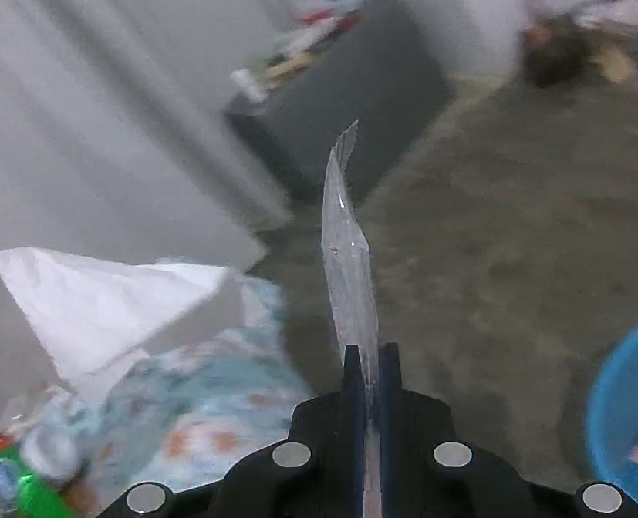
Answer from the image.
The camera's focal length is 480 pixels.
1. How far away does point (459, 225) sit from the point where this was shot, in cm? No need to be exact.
105 cm
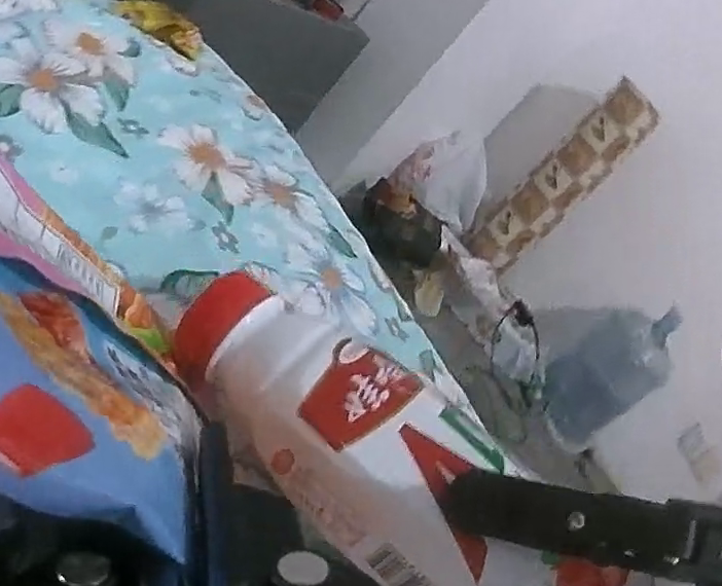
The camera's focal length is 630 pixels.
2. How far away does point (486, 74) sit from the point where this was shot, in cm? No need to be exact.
173 cm
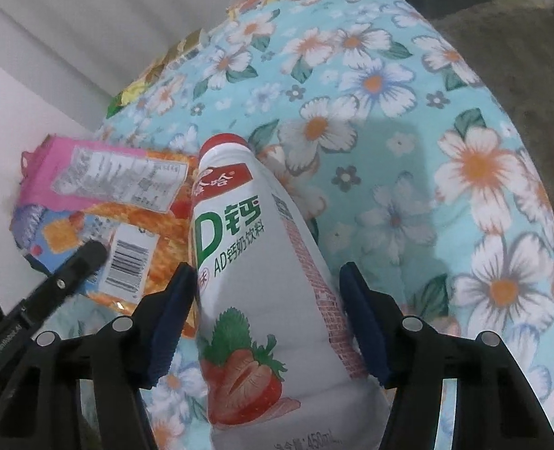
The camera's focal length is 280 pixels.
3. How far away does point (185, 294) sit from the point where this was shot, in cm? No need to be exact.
10 cm
